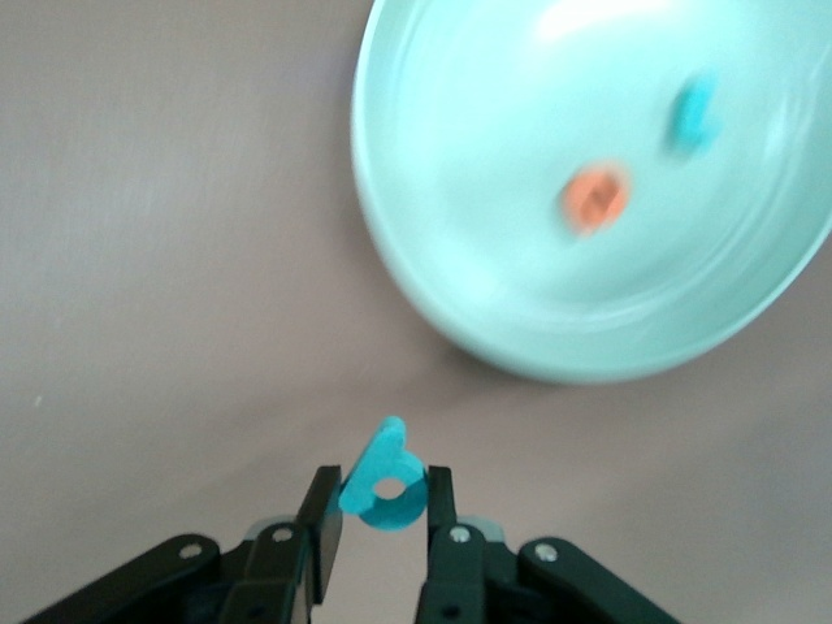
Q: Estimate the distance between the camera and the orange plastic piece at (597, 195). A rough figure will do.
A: 211 millimeters
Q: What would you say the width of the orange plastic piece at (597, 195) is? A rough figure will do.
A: 30 millimeters
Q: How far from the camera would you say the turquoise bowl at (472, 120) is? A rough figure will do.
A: 202 millimeters
